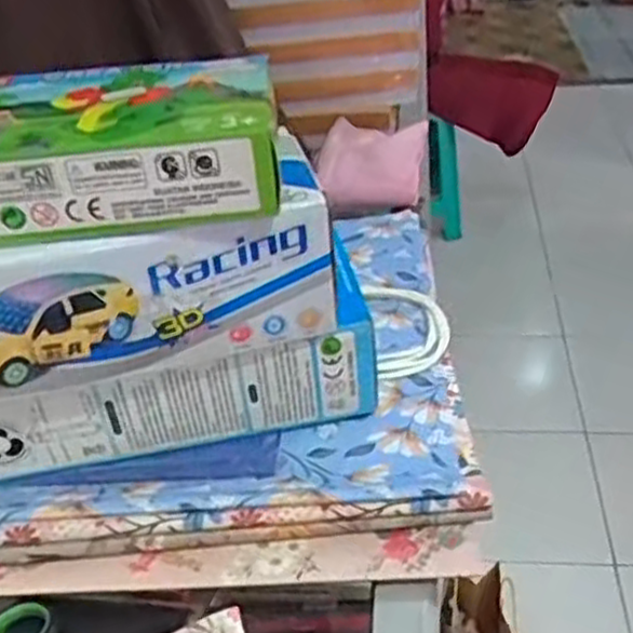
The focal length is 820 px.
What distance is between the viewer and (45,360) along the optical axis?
15.10 inches

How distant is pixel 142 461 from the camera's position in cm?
44.1

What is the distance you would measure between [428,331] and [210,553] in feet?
0.665

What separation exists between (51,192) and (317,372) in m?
0.163

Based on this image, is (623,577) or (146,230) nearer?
(146,230)

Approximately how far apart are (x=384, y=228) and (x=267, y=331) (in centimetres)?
25.4

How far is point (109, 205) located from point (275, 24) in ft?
1.838

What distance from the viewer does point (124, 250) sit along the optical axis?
364mm

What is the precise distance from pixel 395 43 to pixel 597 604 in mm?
1334

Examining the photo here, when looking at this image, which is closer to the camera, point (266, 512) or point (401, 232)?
point (266, 512)

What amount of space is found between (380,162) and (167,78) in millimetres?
280

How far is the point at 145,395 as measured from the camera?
0.422 m

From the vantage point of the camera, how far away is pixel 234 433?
45.1 centimetres

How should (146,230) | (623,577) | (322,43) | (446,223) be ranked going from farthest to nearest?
(446,223) → (623,577) → (322,43) → (146,230)

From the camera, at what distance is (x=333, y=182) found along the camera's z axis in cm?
66.8

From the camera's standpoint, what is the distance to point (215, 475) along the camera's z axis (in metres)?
0.426

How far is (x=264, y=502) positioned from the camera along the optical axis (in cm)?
39.4

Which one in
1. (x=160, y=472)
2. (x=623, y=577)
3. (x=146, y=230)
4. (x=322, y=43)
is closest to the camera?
(x=146, y=230)

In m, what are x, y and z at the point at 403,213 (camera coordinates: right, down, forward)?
(0.068, -0.080, 0.642)

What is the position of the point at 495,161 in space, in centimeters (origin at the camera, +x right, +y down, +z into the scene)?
(58.7, -50.7, 272.4)

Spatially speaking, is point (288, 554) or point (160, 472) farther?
point (160, 472)

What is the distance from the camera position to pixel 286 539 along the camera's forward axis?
39.6cm

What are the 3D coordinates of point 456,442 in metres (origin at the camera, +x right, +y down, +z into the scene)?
(0.076, 0.068, 0.441)
